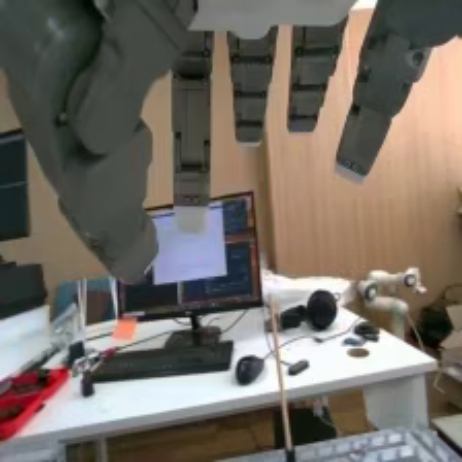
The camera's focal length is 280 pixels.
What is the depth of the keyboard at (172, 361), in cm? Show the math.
Physical size: about 41.8 cm
Opposite edges: (96, 369), (230, 356)
Apparent size = sqrt((230 - 96)^2 + (369 - 356)^2) = 135 px
Depth = focal length * physical size / apparent size = 280 * 41.8 / 135 = 86.7 cm
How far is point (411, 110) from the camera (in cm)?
268.5
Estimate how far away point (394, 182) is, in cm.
264.8
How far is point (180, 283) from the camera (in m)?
1.035
